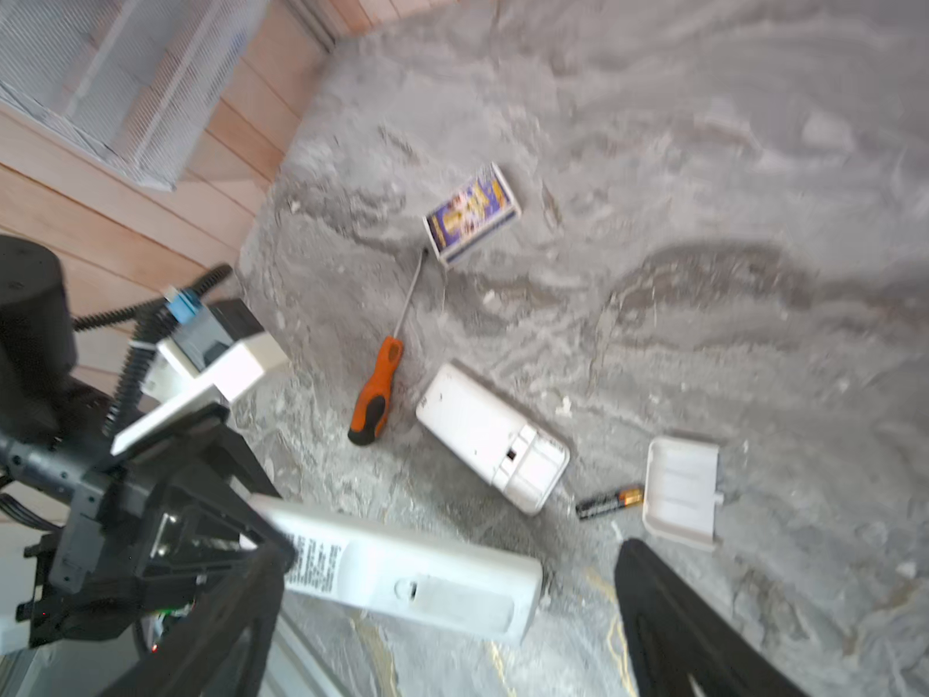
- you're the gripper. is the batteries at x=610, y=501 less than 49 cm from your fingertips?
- yes
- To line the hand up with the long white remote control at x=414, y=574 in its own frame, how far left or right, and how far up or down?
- 1.5 cm left / 11.9 cm down
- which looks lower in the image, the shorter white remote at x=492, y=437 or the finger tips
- the finger tips
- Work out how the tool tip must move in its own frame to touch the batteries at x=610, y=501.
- 11.1 cm right / 11.4 cm down / 12.1 cm forward
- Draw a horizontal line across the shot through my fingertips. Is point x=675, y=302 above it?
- yes
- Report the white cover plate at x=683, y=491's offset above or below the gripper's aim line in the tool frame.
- 9.7 cm down
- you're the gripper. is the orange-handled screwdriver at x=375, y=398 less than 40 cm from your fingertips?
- yes
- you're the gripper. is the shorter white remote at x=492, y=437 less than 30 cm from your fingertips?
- yes
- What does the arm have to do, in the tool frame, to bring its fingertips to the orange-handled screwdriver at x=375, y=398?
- 6.0 cm left / 11.8 cm down / 24.1 cm forward
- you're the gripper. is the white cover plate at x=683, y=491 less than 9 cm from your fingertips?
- no
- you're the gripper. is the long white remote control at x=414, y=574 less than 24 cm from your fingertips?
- yes
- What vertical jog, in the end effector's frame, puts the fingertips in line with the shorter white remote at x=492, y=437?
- 10.6 cm down
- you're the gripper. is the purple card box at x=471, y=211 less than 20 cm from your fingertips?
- no
